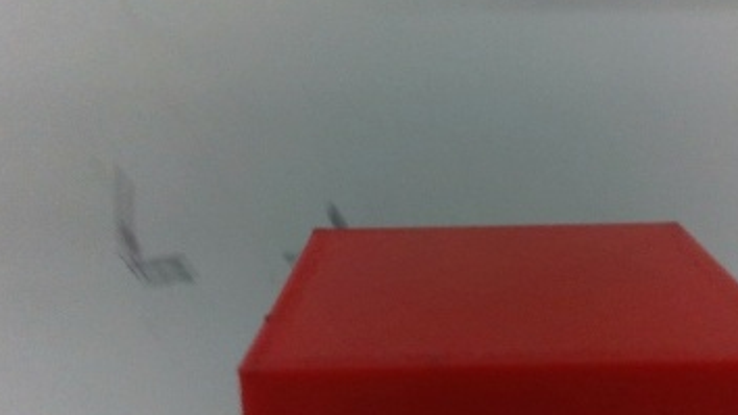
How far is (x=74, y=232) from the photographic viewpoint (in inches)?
8.77

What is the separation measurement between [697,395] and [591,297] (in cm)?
1.8

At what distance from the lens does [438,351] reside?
8.0 cm

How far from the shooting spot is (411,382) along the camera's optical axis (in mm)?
77

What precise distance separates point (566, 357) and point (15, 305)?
0.18m

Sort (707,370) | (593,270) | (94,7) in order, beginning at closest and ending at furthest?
(707,370) < (593,270) < (94,7)

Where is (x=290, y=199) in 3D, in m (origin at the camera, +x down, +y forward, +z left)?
(-0.002, 0.220, 0.018)

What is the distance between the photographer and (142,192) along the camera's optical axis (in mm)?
221

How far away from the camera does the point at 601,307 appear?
0.09m

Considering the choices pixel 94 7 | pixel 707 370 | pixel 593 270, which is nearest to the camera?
pixel 707 370

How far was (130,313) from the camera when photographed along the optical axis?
0.737 ft

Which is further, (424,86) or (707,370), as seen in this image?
(424,86)

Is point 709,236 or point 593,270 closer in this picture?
point 593,270

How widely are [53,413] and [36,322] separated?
0.02 m

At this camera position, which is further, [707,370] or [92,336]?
[92,336]

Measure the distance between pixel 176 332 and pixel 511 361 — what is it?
0.522ft

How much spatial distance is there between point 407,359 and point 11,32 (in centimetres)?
17.0

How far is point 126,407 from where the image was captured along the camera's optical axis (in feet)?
0.74

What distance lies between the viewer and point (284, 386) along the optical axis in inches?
3.08

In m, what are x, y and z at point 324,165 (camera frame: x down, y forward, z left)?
(-0.010, 0.219, 0.010)

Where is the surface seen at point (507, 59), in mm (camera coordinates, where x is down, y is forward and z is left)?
(-34, 217, -32)

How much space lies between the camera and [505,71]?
217mm
